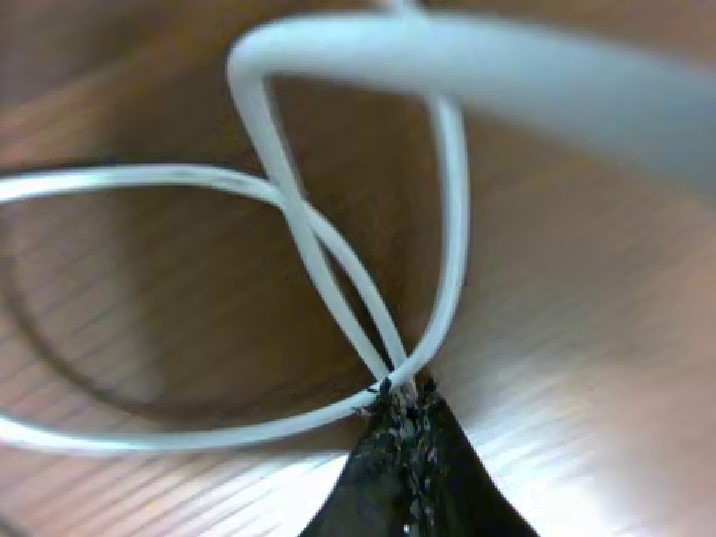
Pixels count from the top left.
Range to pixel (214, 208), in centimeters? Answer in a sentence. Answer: From the viewpoint of this photo, pixel (214, 208) is 8.9 cm away.
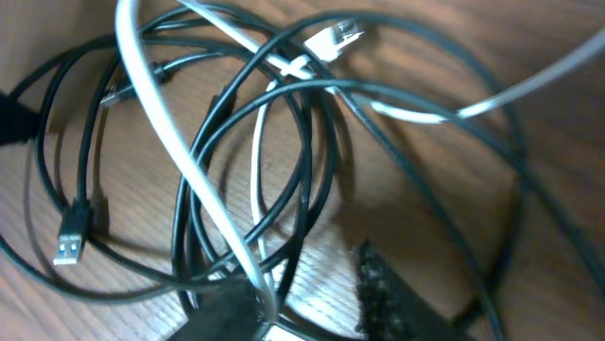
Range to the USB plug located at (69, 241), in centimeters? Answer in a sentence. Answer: From the viewpoint of this photo, the USB plug located at (69, 241) is 16.8 cm away.
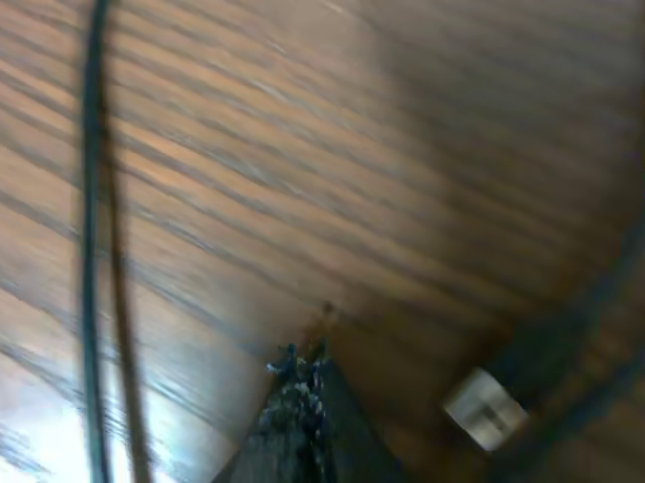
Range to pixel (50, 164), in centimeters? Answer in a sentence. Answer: From the viewpoint of this photo, pixel (50, 164) is 10.1 cm away.
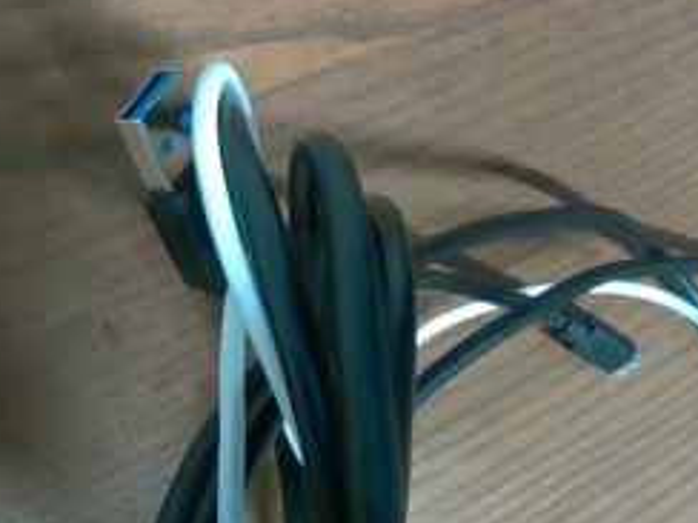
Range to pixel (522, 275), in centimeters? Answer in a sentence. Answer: From the viewpoint of this photo, pixel (522, 275) is 23.2 cm away.
